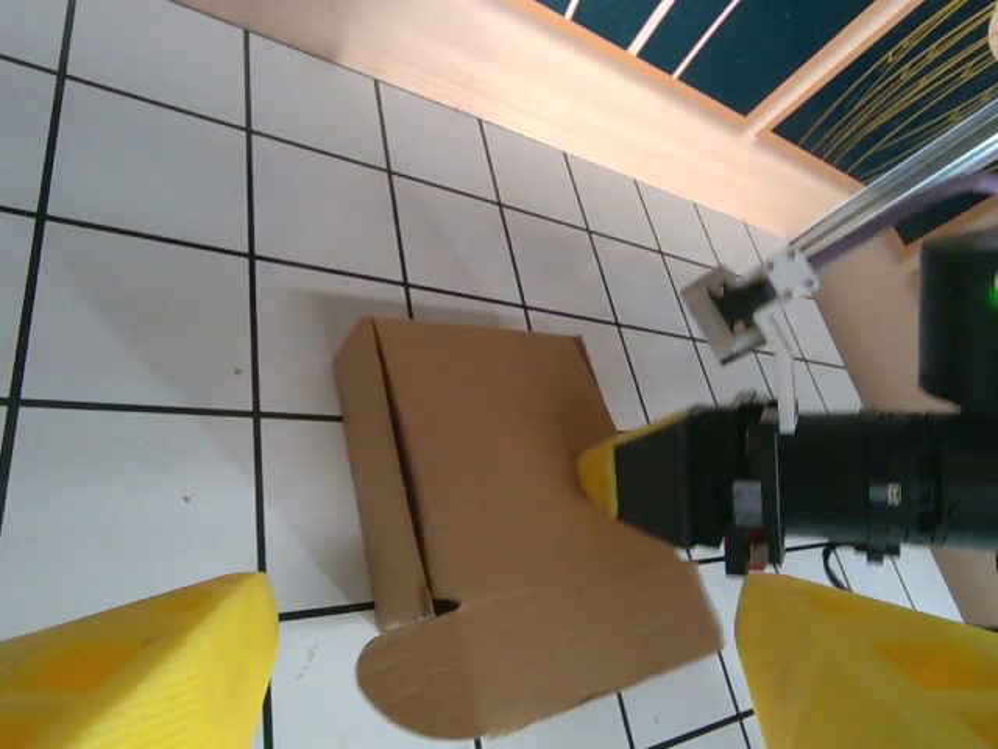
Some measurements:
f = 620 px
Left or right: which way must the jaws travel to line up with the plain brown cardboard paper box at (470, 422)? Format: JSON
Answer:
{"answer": "left"}
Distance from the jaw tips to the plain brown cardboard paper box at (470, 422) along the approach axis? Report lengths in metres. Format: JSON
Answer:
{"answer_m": 0.200}
